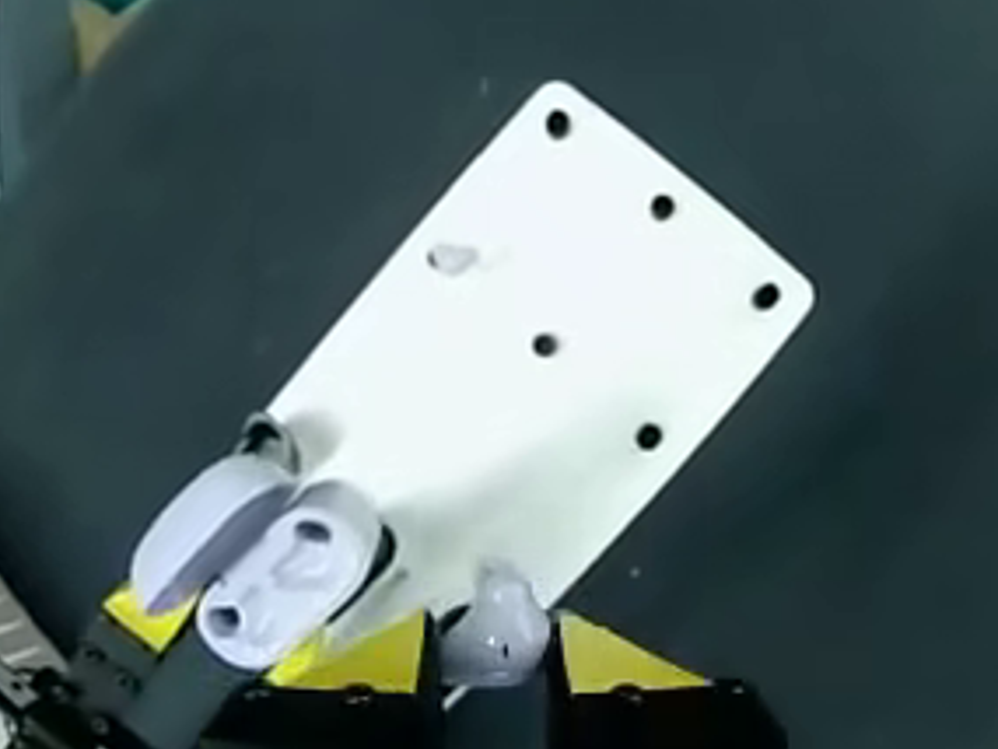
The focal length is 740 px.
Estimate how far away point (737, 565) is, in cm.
31.6
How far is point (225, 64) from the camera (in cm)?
36.5
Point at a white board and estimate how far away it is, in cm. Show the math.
Location: (576, 316)
Endpoints: (369, 285), (637, 516)
Span in the image = sqrt((637 - 369)^2 + (516 - 285)^2) = 354 px
Real span: about 16.0 cm
Distance = focal length * real span / span in the image = 740 * 16.0 / 354 = 33.4 cm
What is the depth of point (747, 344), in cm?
31.2
